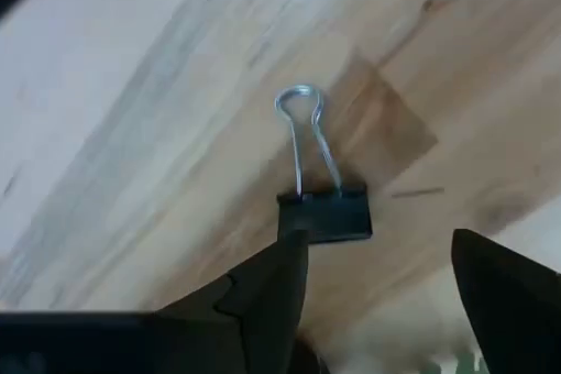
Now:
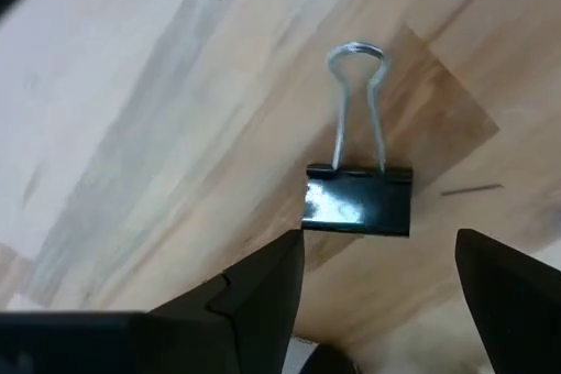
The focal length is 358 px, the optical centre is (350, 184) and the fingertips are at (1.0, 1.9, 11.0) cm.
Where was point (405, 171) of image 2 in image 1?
[360, 184]
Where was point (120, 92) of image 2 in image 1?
[101, 106]
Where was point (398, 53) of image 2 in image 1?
[353, 76]
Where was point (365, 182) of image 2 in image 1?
[327, 201]
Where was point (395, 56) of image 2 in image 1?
[350, 79]
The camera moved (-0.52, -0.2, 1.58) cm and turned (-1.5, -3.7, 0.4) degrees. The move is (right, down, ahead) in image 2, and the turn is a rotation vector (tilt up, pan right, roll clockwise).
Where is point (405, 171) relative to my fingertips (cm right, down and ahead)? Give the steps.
Same point in image 1: (360, 184)
Lens distortion: small
Corrected for the turn = (360, 184) rotated by (1.5, 3.7, -0.4) degrees = (383, 174)
Disparity in x = 383 - 405 = -22 px
Pixels from centre = 383 - 350 = 33 px
Depth = (focal length * move right - pixels from centre * move ahead) / disparity = (358 * (-0.52) - 33 * 1.58) / (-22) = (-186.16 - 52.14) / (-22) = -238.3 / (-22) = 10.8 cm
Right of the camera = (x - centre x) * depth / focal length = (405 - 350) * 10.8 / 358 = 1.7 cm
Down from the camera = (y - centre y) * depth / focal length = (171 - 184) * 10.8 / 358 = -0.4 cm
From the fingertips = (right, down, depth) - fingertips = (1.7, -0.4, 10.8) - (1.0, 1.9, 11.0) = (0.7, -2.3, -0.2) cm
Between the fingers? no
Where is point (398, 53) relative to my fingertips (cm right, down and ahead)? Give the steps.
Same point in image 1: (353, 76)
Lens distortion: small
Corrected for the turn = (353, 76) rotated by (1.5, 3.7, -0.4) degrees = (375, 65)
Disparity in x = 375 - 398 = -23 px
Pixels from centre = 375 - 350 = 25 px
Depth = (focal length * move right - pixels from centre * move ahead) / disparity = (358 * (-0.52) - 25 * 1.58) / (-23) = (-186.16 - 39.5) / (-23) = -225.66 / (-23) = 9.8 cm
Right of the camera = (x - centre x) * depth / focal length = (398 - 350) * 9.8 / 358 = 1.3 cm
Down from the camera = (y - centre y) * depth / focal length = (53 - 184) * 9.8 / 358 = -3.6 cm
From the fingertips = (right, down, depth) - fingertips = (1.3, -3.6, 9.8) - (1.0, 1.9, 11.0) = (0.3, -5.5, -1.2) cm
Between the fingers? no
